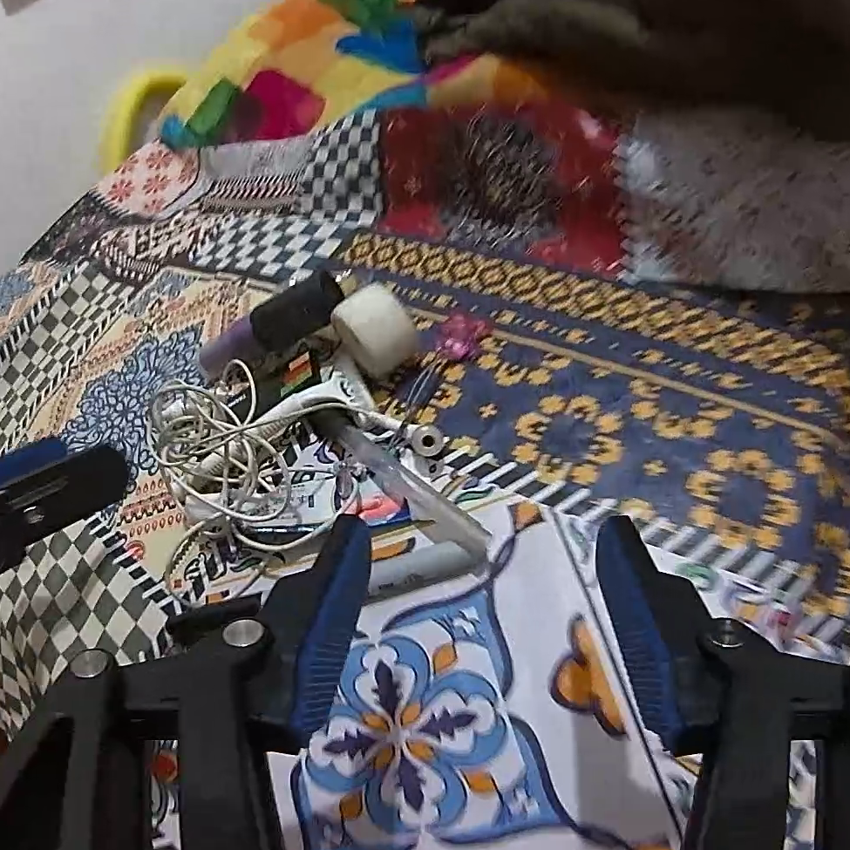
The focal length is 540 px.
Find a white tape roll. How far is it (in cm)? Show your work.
Pixel: (374, 326)
Opposite edges: (350, 295), (400, 363)
Size in pixels = sqrt((400 - 350)^2 + (363 - 295)^2) = 84 px
Physical size: about 3.7 cm
Distance = focal length * physical size / size in pixels = 540 * 3.7 / 84 = 23.8 cm
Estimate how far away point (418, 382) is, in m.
0.24
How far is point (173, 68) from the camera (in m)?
1.03
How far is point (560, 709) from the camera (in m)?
0.14
